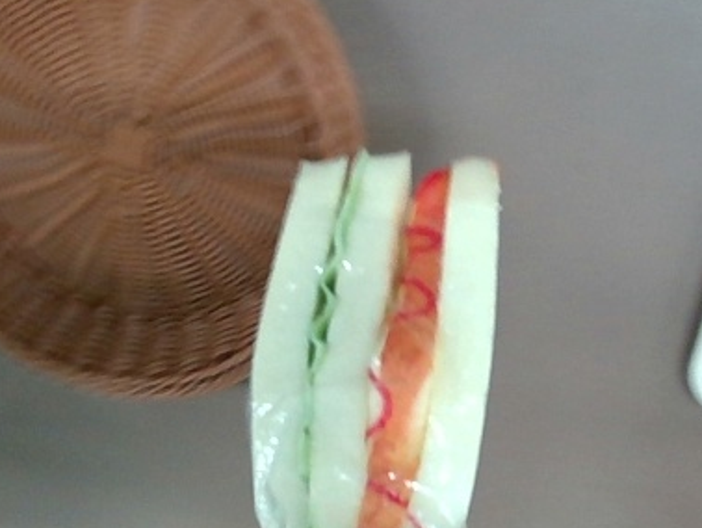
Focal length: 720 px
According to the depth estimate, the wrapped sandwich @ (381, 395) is 12 cm from the camera.
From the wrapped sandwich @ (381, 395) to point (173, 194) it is 37 cm.
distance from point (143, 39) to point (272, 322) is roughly 35 cm
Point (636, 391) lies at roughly 45 cm from the camera.
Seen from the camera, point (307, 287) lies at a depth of 13 cm.
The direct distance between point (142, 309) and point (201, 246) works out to 6 cm.
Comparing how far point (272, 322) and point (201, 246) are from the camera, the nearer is point (272, 322).
